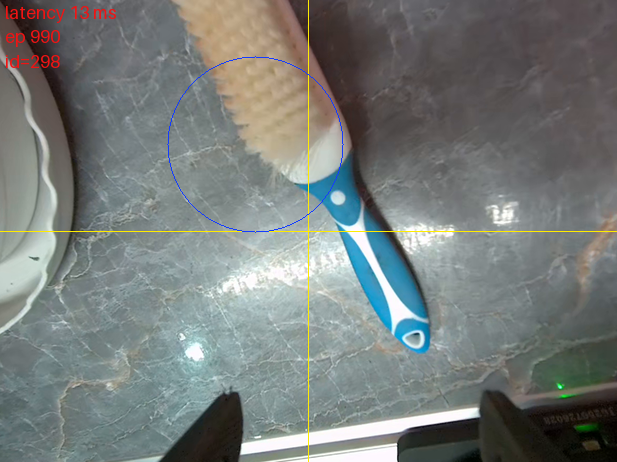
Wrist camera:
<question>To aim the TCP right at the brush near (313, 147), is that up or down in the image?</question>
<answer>Up</answer>
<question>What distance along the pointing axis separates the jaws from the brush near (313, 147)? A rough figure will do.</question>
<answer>Approximately 0.07 m</answer>
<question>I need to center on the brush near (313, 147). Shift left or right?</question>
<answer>Left</answer>
